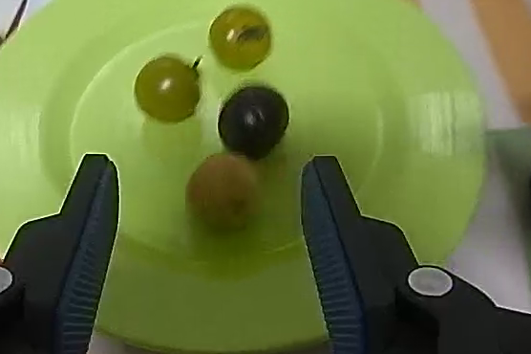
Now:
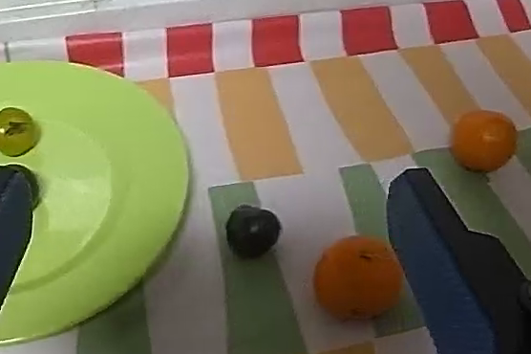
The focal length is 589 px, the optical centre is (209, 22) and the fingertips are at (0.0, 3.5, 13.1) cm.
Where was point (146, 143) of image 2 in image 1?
[422, 65]
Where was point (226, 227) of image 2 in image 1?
[527, 185]
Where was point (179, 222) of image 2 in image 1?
[486, 175]
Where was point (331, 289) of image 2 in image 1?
out of view
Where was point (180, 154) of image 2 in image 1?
[467, 84]
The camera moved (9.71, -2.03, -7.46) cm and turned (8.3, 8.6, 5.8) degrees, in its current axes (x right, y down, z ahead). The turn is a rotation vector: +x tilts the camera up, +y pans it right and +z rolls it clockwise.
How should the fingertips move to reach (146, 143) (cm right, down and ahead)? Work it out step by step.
Same point in image 1: (422, 65)
Lens distortion: small
Corrected for the turn = (422, 65) rotated by (-8.3, -8.6, -5.8) degrees = (337, 132)
Shift in x = 337 − 146 = 191 px
Pixels from centre = 337 − 209 = 128 px
Depth = (focal length × move right − pixels from centre × move ahead) / shift = (589 × 9.71 − 128 × (-7.46)) / 191 = (5719.19 − (-954.88)) / 191 = 6674.07 / 191 = 34.9 cm
Right of the camera = (x − centre x) × depth / focal length = (146 − 209) × 34.9 / 589 = -3.7 cm
Down from the camera = (y − centre y) × depth / focal length = (143 − 22) × 34.9 / 589 = 7.2 cm
Offset = (right, down, depth) − fingertips = (-3.7, 7.2, 34.9) − (0.0, 3.5, 13.1) = (-3.7, 3.7, 21.8) cm
Between the fingers? no
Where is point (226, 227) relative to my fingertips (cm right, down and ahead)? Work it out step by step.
Same point in image 1: (527, 185)
Lens distortion: too large to triangulate
Depth by eye ≈ 28.4 cm
Right of the camera ≈ 0.9 cm
Down from the camera ≈ 10.3 cm
Offset = (right, down, depth) − fingertips = (0.9, 10.3, 28.4) − (0.0, 3.5, 13.1) = (0.9, 6.8, 15.3) cm
Between the fingers? no
